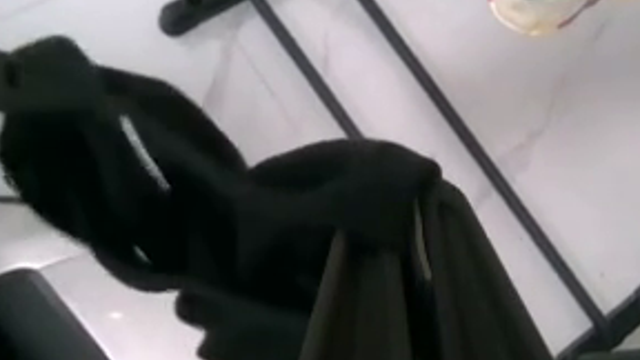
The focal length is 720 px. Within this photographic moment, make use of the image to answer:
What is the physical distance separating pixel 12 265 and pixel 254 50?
0.497 m

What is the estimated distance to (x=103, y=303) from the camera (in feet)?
2.241

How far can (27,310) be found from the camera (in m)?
0.673

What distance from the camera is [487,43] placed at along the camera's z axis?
1126 mm

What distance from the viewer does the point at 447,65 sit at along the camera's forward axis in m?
1.103

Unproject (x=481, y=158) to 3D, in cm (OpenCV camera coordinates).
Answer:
(23.9, -3.1, 107.0)

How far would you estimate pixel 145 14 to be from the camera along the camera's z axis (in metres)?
1.032

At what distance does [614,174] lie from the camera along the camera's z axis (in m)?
1.110

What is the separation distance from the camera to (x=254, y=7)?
1.064m

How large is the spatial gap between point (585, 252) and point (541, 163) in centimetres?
14.9

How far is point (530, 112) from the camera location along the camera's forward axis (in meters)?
1.110

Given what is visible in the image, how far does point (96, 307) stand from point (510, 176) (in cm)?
64.4

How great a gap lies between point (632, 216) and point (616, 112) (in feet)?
0.556

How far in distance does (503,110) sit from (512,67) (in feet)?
0.240

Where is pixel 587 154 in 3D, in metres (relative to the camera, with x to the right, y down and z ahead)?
(0.415, -0.039, 1.110)

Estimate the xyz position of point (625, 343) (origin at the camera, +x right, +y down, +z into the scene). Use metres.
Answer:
(0.450, 0.240, 1.040)

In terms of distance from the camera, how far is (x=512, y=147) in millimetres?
1088
